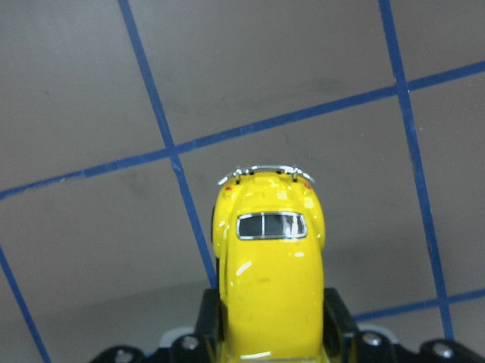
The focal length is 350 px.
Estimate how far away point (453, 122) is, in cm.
34.3
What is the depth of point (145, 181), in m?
0.382
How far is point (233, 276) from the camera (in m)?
0.128
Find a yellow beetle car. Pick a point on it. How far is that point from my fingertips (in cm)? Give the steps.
Where the fingertips would meet: pixel (269, 308), depth: about 16.0 cm
Yellow beetle car: pixel (268, 224), depth: about 13.2 cm
Forward = object depth - fingertip depth = 13.2 - 16.0 = -2.8 cm
Right of the fingertips: about -0.3 cm
Down from the fingertips: about -4.1 cm
Straight-line distance = sqrt(forward^2 + right^2 + down^2) = sqrt((-2.8)^2 + (-0.3)^2 + (-4.1)^2) = 5.0 cm
